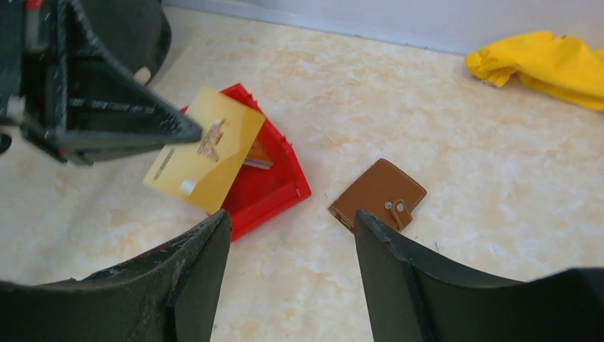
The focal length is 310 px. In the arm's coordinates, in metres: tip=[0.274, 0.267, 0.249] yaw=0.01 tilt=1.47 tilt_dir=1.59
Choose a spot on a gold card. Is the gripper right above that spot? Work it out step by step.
Gold card: at (196, 167)
Where the gripper would land: (313, 311)
Gap right in the image ~ -0.072 m
Gap up in the image ~ 0.058 m
Image right, in the arm's axes = (cos(yaw), sin(yaw)) = (cos(0.01), sin(0.01)) = (1.000, 0.010)
Image up, in the arm's axes = (-sin(yaw), cos(yaw)) = (-0.010, 1.000)
Move = gap right * image right + gap up * image up = -0.072 * (1.000, 0.010) + 0.058 * (-0.010, 1.000) = (-0.073, 0.057) m
Goal = tip + move = (0.274, 0.267) + (-0.073, 0.057) = (0.201, 0.324) m
Distance to move = sqrt((-0.073)**2 + 0.057**2) = 0.093 m
Lined up (within 0.02 m)? 0.093 >= 0.02, so no
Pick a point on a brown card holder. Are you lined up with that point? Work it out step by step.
Brown card holder: at (384, 192)
Where the gripper would land: (313, 311)
Gap right in the image ~ 0.096 m
Gap up in the image ~ 0.134 m
Image right, in the arm's axes = (cos(yaw), sin(yaw)) = (cos(0.01), sin(0.01)) = (1.000, 0.010)
Image up, in the arm's axes = (-sin(yaw), cos(yaw)) = (-0.010, 1.000)
Move = gap right * image right + gap up * image up = 0.096 * (1.000, 0.010) + 0.134 * (-0.010, 1.000) = (0.095, 0.135) m
Goal = tip + move = (0.274, 0.267) + (0.095, 0.135) = (0.369, 0.402) m
Distance to move = sqrt(0.095**2 + 0.135**2) = 0.165 m
Lined up (within 0.02 m)? 0.165 >= 0.02, so no
